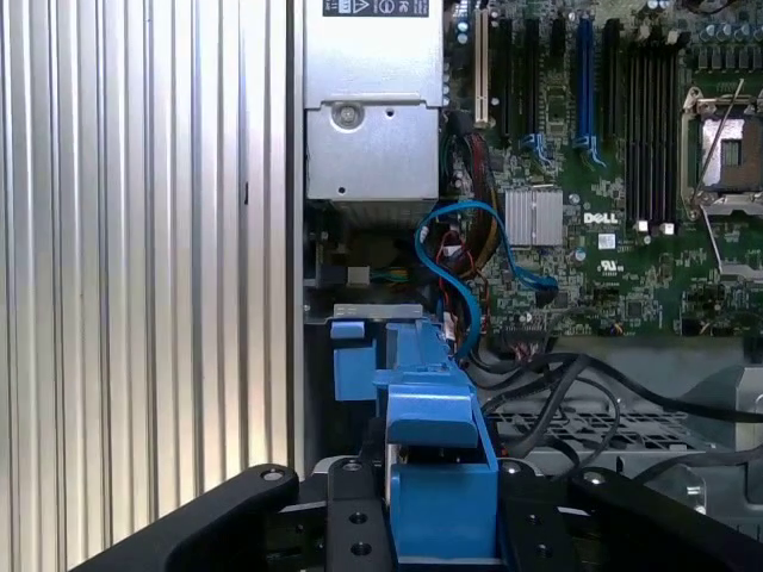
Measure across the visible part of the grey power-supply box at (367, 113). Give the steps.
True span ≈ 6.3 cm
Opposite edges: (305, 113), (438, 113)
Span in the image = 438 - 305 = 133 px
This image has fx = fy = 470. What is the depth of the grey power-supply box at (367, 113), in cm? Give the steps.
Depth = focal length · true span / span in the image = 470 · 6.3 / 133 = 22.3 cm
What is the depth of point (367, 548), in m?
0.085
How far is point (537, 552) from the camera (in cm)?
8.6
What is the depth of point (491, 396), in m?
0.377
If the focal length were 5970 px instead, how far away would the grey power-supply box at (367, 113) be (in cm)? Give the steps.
Depth = focal length · true span / span in the image = 5970 · 6.3 / 133 = 282.8 cm
